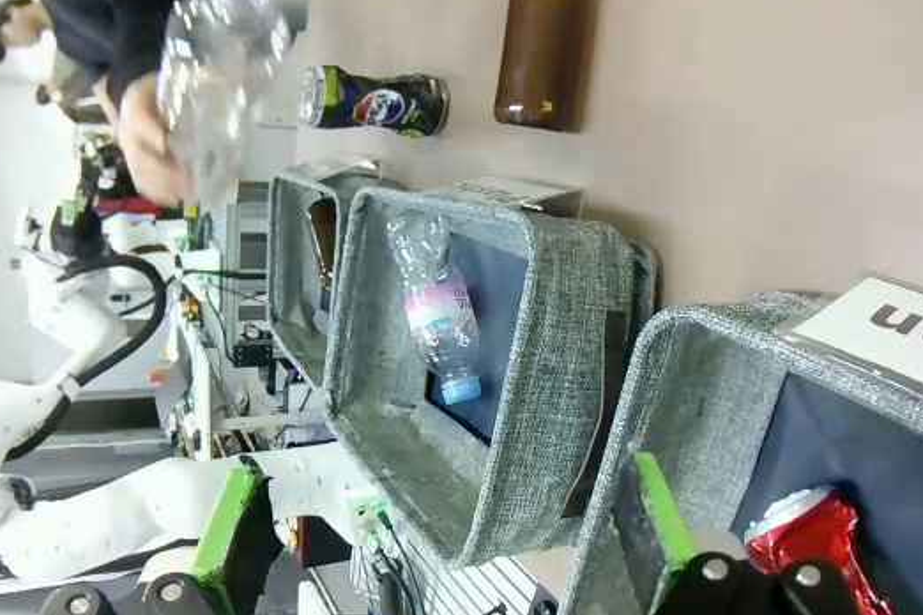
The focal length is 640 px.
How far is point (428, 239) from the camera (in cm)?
57.4
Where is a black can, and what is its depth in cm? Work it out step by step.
Position in the image: (375, 101)
Edge pixels: (302, 95), (448, 109)
Span in pixels = √((448 - 302)² + (109 - 95)²) = 147 px
Physical span ≈ 13.6 cm
Distance from the camera = focal length · physical span / span in pixels = 640 · 13.6 / 147 = 59.2 cm
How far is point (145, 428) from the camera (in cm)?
539.2
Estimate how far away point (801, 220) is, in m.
0.284
